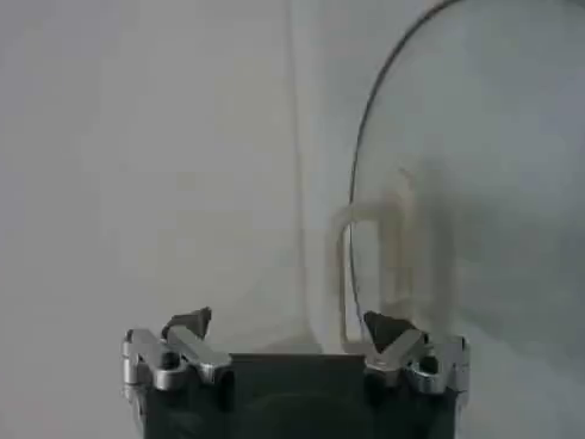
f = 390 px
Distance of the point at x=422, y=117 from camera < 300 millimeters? yes
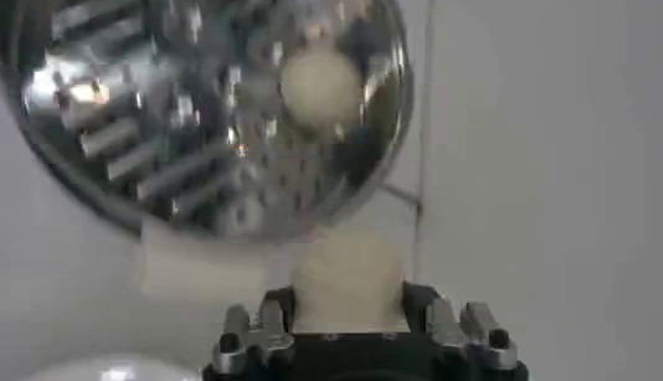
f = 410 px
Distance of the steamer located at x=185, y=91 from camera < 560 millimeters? yes
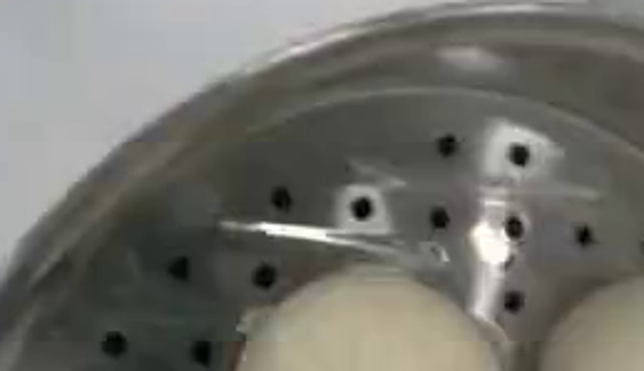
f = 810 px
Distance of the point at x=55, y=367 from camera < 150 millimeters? no
